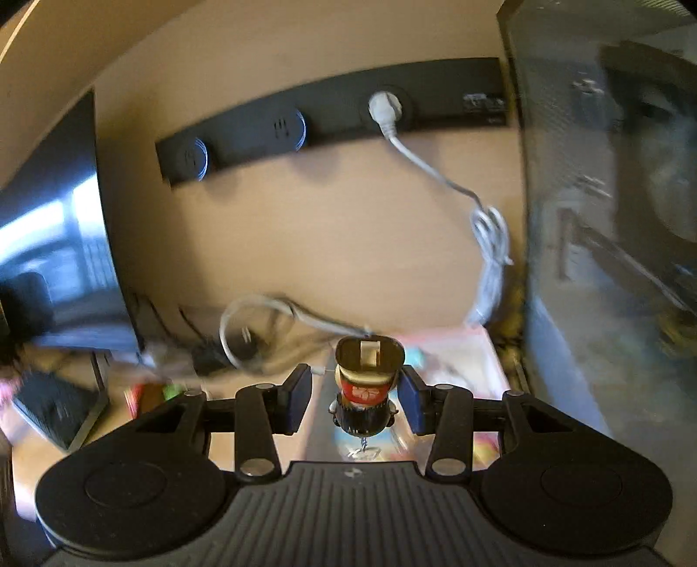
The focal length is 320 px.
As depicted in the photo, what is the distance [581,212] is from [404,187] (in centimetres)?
23.5

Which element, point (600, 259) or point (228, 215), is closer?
point (600, 259)

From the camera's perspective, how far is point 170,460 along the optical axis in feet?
0.171

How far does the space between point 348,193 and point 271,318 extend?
23.7cm

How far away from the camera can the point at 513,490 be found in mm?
46

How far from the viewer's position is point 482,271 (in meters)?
0.411

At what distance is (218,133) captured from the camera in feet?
1.233

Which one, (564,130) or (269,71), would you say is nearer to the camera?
(564,130)

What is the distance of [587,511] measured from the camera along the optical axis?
0.119ft

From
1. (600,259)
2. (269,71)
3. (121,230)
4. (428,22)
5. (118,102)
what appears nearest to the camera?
(600,259)

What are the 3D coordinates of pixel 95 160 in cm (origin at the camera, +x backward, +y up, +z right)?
(-30.7, 17.9, -35.2)

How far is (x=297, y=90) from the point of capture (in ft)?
1.111

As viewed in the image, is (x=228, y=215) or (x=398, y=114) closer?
(x=398, y=114)

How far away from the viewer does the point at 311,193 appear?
1.354ft

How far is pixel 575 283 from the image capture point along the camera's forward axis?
213 mm

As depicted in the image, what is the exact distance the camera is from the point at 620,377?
0.142 meters

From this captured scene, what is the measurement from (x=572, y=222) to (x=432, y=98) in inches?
8.42

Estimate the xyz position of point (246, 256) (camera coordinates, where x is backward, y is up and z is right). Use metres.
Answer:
(-0.473, 0.057, -0.167)

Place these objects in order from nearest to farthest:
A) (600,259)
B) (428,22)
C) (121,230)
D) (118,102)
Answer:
(600,259) → (428,22) → (118,102) → (121,230)

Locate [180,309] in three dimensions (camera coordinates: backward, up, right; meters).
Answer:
(-0.548, -0.029, -0.329)

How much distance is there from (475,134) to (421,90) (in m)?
0.083

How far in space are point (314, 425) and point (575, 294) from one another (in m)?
0.255

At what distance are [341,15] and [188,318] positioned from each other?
0.550 m
